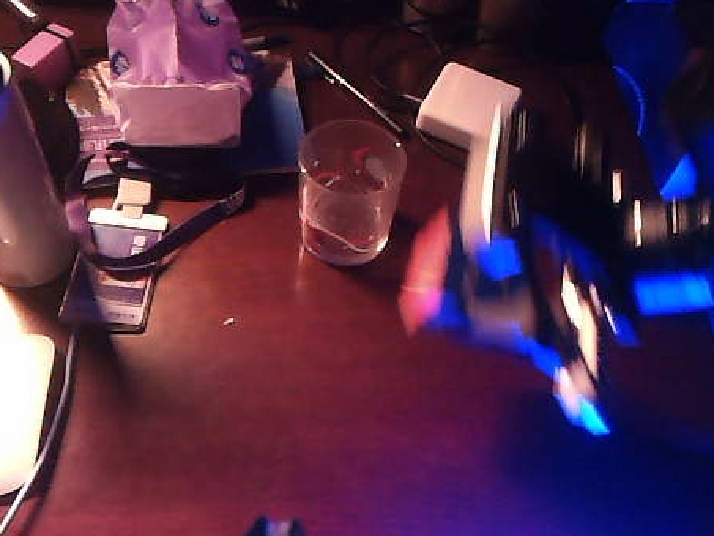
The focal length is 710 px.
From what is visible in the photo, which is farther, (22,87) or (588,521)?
(22,87)

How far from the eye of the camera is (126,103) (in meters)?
0.558

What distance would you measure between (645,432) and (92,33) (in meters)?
0.618

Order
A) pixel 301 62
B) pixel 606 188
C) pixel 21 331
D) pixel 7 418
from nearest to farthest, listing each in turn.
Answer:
pixel 606 188
pixel 7 418
pixel 21 331
pixel 301 62

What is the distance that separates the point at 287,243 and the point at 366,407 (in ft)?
0.507

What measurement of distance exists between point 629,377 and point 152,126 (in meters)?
0.422

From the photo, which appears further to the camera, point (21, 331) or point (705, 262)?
point (21, 331)

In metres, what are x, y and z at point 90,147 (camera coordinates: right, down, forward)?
(-0.230, -0.104, 0.612)

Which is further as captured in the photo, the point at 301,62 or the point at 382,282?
the point at 301,62

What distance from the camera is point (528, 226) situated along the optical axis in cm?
33.5

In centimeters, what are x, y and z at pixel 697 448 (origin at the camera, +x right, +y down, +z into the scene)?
(23.9, 12.7, 51.4)

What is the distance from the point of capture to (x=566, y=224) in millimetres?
364

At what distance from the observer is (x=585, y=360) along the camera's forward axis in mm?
358

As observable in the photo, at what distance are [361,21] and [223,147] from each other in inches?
9.64

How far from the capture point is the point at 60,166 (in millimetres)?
586

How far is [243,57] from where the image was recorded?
0.633 meters

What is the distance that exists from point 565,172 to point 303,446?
25.6 centimetres

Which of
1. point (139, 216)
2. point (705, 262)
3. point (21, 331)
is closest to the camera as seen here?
point (705, 262)

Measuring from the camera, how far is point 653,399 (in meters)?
0.534

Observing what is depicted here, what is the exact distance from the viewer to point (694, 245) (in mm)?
339

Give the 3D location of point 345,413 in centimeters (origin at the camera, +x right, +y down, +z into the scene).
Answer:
(-0.8, 10.3, 50.7)

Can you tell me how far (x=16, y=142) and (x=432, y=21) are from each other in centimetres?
44.7

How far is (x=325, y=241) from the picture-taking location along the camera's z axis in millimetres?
554
